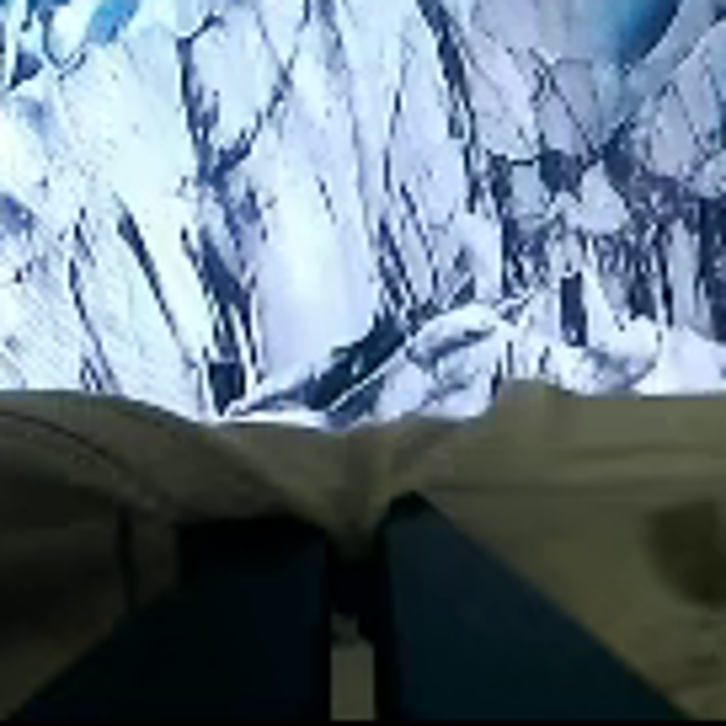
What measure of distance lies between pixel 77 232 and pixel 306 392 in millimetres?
70

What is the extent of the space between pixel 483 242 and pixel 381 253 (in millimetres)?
35

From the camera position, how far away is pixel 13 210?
0.276 metres

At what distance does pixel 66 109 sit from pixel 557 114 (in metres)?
0.150

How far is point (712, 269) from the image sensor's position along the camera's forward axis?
0.404 meters

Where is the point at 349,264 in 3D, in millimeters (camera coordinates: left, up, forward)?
(3, 25, 326)

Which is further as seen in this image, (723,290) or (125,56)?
(723,290)

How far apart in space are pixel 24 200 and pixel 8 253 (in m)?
0.012

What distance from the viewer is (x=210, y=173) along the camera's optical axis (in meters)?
0.305

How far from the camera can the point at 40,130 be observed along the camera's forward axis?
28.0 centimetres

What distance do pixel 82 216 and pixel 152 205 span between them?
0.69 inches

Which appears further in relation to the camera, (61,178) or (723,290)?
(723,290)

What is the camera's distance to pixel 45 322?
0.280 meters

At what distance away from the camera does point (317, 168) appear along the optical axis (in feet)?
1.056

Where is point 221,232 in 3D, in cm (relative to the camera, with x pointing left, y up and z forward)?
(3.4, 3.1, 30.6)

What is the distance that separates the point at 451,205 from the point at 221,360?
82mm

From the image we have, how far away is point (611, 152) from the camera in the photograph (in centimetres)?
38.1

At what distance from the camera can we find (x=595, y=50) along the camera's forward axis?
1.244 ft

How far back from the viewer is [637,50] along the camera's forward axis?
15.35 inches

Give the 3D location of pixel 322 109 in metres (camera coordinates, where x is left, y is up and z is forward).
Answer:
(0.010, 0.065, 0.324)
